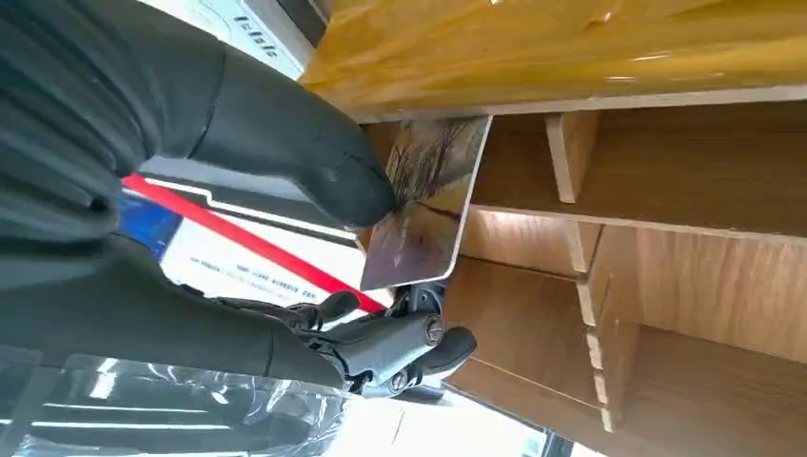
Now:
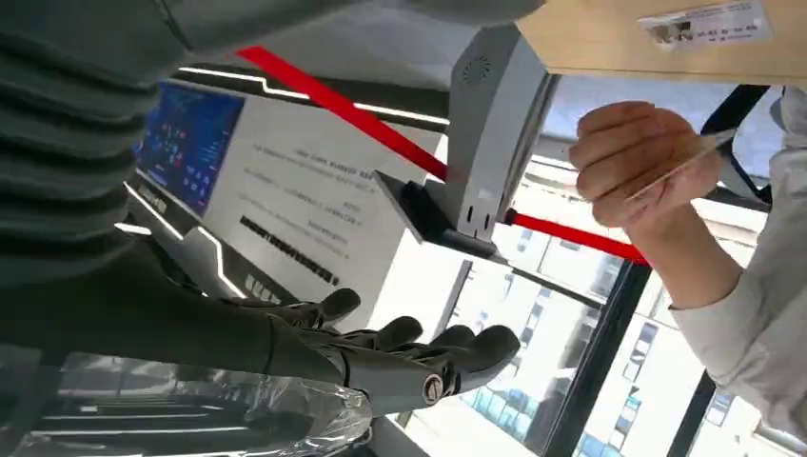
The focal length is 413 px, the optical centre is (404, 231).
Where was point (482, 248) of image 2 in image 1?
[426, 396]
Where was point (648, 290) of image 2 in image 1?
hidden
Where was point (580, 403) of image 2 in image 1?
out of view
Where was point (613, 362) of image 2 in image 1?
out of view
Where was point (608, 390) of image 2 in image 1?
out of view
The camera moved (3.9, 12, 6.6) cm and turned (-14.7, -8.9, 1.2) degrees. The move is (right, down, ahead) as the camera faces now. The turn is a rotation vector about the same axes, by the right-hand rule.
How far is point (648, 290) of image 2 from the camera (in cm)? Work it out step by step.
Match in image 1: hidden, so can't triangulate
Depth ~ 298.4 cm
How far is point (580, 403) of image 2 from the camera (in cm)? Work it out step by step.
Match in image 1: out of view, so can't triangulate
Depth ~ 304.7 cm
